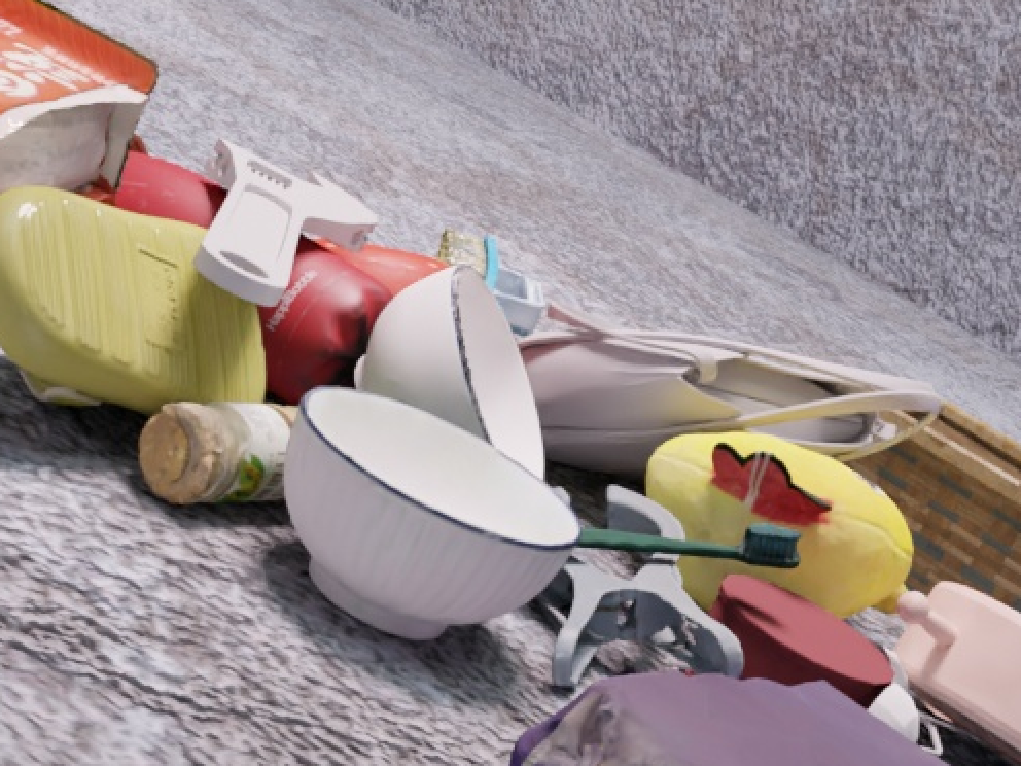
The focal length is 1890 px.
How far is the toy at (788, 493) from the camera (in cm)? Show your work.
Edge pixels: (649, 498), (903, 514)
True size ≈ 12.6 cm
Size in the image = √((903 - 649)² + (514 - 498)²) = 255 px
Distance = focal length × true size / size in the image = 1890 × 12.6 / 255 = 93.4 cm
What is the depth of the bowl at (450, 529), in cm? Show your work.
Edge pixels: (292, 431), (563, 567)
True size ≈ 11.6 cm
Size in the image = √((563 - 292)² + (567 - 431)²) = 303 px
Distance = focal length × true size / size in the image = 1890 × 11.6 / 303 = 72.4 cm
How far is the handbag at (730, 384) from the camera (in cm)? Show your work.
Edge pixels: (518, 341), (931, 418)
True size ≈ 22.4 cm
Size in the image = √((931 - 518)² + (418 - 341)²) = 420 px
Distance = focal length × true size / size in the image = 1890 × 22.4 / 420 = 100.8 cm
